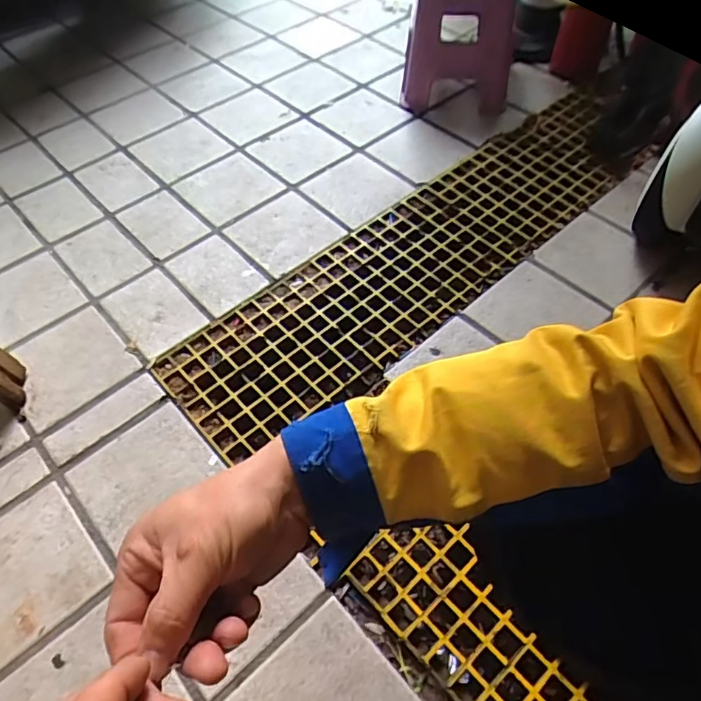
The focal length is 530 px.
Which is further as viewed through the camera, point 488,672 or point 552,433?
point 488,672

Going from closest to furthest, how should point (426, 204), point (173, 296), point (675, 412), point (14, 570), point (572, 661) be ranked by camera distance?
point (675, 412), point (572, 661), point (14, 570), point (173, 296), point (426, 204)

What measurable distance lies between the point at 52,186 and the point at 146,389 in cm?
67.7

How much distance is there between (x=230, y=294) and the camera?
3.525ft

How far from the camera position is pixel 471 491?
0.335m

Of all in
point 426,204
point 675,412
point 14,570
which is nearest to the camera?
point 675,412

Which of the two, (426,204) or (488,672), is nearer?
(488,672)

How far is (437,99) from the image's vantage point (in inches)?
55.17

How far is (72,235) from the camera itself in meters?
1.207

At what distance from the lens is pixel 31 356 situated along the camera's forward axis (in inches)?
38.87

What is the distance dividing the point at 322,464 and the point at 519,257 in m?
0.915

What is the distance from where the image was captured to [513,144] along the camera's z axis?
4.373ft

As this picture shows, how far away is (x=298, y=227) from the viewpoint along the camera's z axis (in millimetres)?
1188

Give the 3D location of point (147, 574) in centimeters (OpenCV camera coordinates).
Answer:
(-11.5, 12.7, 30.3)

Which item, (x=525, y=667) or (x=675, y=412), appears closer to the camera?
(x=675, y=412)

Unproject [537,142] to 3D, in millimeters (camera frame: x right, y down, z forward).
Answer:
(469, -521, 1341)

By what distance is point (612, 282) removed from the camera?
3.550 ft

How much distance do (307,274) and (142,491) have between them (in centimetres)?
51.7

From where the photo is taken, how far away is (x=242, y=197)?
49.38 inches

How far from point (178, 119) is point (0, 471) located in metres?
1.040

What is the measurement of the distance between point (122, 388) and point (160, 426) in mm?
113

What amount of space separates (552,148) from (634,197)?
0.245 meters

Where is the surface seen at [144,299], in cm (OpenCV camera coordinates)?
(-41.0, -10.2, 106.6)
